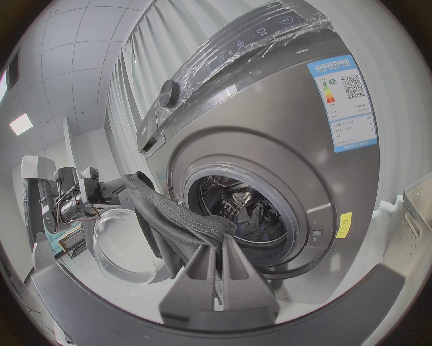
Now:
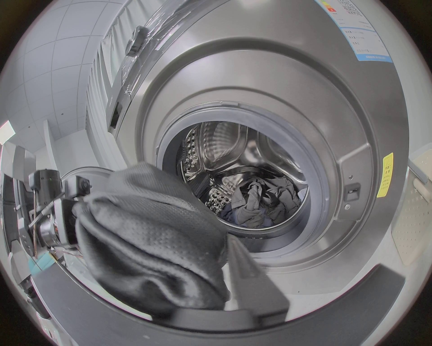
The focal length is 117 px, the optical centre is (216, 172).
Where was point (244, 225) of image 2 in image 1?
[246, 237]
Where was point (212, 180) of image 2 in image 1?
[224, 194]
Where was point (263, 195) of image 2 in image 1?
[264, 215]
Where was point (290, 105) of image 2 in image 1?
[277, 177]
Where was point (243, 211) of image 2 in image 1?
[246, 226]
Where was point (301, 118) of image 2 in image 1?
[284, 185]
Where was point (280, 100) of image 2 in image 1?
[271, 173]
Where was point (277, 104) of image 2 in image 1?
[269, 175]
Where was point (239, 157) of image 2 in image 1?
hidden
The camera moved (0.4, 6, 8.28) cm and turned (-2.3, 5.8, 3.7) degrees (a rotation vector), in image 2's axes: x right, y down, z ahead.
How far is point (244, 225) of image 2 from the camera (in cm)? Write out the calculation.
In image 1: (246, 237)
Lens distortion: too large to triangulate
Estimated depth ≈ 33.0 cm
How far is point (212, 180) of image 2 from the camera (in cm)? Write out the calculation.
In image 1: (224, 194)
Lens distortion: small
Without the rotation = (224, 194) rotated by (2.3, -5.8, -3.7) degrees = (213, 189)
Parallax in y = 189 − 180 = 9 px, too small to triangulate
Estimated depth ≈ 56.9 cm
